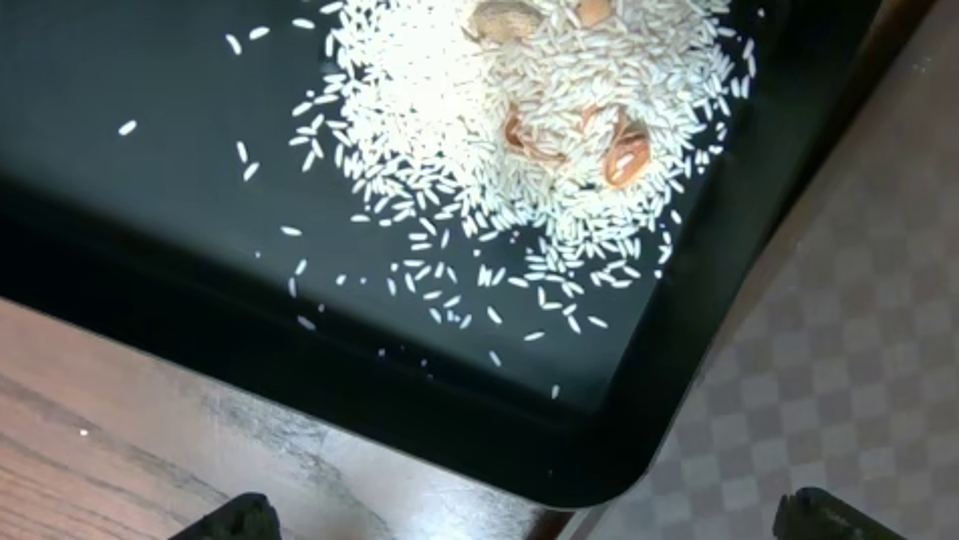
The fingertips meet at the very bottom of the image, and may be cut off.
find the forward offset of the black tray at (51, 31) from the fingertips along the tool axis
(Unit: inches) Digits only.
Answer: 5.5
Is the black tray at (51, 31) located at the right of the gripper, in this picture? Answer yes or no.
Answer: No
